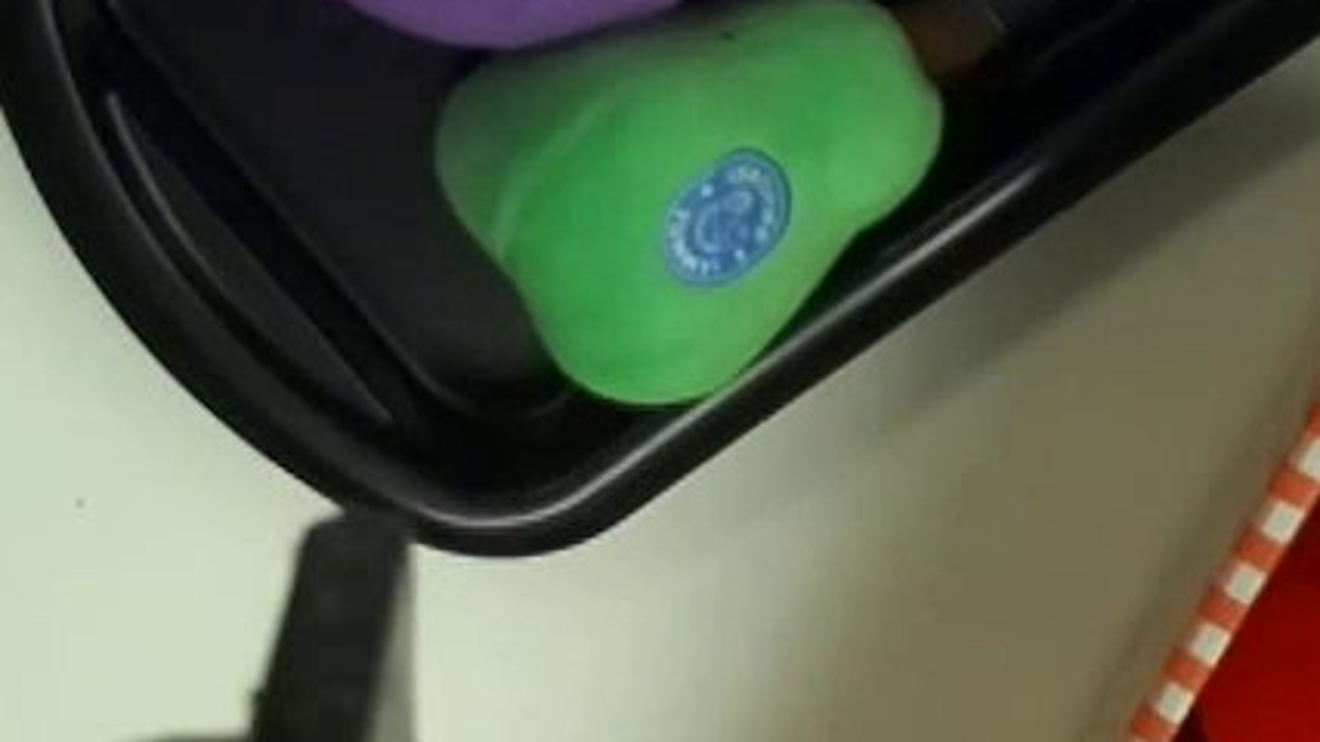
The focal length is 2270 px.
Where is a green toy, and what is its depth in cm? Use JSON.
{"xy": [669, 156], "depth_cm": 35.1}
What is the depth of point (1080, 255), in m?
0.416
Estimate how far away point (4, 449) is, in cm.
43.1
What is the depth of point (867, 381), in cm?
42.4
